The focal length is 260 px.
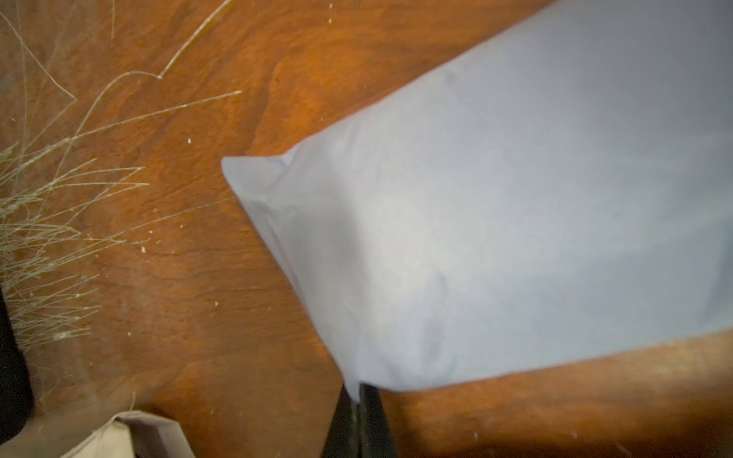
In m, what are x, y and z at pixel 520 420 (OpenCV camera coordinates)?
(0.054, 0.059, 0.087)

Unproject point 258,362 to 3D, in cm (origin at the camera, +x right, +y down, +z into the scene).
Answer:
(-4.6, 5.3, 11.5)

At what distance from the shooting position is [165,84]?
0.117 m

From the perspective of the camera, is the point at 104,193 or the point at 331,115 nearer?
the point at 331,115

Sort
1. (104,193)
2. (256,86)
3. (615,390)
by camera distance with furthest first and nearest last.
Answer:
(104,193)
(256,86)
(615,390)

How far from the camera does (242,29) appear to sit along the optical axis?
10.4 centimetres

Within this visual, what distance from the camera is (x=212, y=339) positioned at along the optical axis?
4.75 inches

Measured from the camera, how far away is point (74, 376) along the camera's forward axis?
0.152 m

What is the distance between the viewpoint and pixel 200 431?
0.418 ft

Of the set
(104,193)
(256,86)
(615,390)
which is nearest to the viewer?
(615,390)

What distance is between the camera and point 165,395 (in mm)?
132

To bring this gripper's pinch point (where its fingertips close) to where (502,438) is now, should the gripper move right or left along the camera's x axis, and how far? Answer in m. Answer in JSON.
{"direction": "right", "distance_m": 0.049}

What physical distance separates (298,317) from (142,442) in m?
0.089

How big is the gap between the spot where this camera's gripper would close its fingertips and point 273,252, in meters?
0.058

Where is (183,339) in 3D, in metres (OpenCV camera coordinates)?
(-0.087, 0.047, 0.126)

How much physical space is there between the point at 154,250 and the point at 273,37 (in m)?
0.107

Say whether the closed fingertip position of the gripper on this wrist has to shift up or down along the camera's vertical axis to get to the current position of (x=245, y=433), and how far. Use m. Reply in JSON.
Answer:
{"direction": "down", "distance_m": 0.036}

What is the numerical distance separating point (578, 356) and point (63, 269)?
247mm

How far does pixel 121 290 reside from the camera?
0.135 meters

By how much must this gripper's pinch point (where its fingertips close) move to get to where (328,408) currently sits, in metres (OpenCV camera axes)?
(-0.013, 0.017, 0.012)

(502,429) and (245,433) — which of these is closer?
(502,429)

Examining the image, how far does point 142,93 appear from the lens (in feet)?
0.397

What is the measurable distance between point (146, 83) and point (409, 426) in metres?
0.181

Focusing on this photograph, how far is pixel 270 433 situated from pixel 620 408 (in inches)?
5.16

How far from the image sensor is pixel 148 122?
0.121 meters

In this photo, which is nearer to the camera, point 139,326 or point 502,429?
point 502,429

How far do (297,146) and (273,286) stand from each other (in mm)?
55
